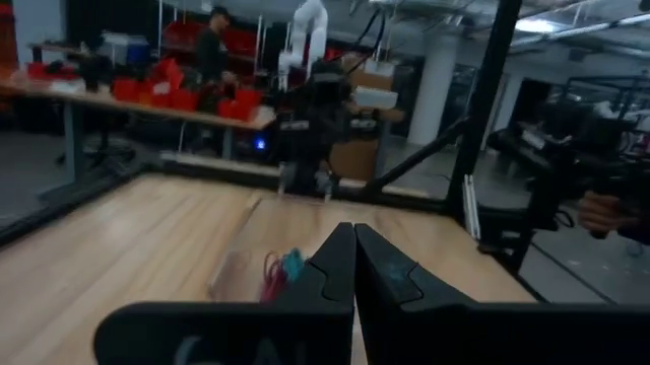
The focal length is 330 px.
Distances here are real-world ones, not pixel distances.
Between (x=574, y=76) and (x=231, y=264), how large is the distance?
588.2cm

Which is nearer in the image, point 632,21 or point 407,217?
point 407,217

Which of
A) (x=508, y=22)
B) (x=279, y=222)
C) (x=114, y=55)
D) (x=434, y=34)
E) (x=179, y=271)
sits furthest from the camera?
(x=434, y=34)

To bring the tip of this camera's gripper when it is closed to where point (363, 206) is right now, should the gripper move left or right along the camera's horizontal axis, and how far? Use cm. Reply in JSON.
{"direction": "right", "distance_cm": 7.3}

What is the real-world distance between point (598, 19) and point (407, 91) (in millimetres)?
2448

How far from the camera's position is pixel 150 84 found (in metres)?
2.090

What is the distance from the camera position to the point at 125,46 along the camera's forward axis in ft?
12.962

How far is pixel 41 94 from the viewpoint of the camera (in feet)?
6.778

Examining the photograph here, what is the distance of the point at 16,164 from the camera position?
110.09 inches

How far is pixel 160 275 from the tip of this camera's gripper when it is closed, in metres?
0.370

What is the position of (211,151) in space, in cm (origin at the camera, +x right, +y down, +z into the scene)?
(-102.6, -30.5, 291.0)

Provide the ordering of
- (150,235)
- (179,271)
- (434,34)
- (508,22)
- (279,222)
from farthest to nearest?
(434,34)
(508,22)
(279,222)
(150,235)
(179,271)

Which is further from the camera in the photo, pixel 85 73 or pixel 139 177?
pixel 85 73

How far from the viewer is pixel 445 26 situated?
15.848ft

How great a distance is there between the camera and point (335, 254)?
8.1 centimetres

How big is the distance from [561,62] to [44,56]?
21.509ft

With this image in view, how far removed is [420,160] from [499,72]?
25.2 centimetres

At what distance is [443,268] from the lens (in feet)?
1.787

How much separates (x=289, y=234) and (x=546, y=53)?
5.608m

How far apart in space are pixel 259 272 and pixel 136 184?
0.387 metres

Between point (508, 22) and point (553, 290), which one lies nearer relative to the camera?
point (508, 22)

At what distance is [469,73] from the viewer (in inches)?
193.01

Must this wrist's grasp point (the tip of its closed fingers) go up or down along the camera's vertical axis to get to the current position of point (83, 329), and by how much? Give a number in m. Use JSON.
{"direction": "down", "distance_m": 0.114}

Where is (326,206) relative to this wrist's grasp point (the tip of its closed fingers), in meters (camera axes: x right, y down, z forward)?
(-0.012, 0.026, 0.623)

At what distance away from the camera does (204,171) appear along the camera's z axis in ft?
2.549

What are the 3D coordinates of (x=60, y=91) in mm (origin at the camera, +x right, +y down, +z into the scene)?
(-1719, -607, 2091)

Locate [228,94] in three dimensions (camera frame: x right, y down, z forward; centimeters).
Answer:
(-68.5, -62.9, 225.8)
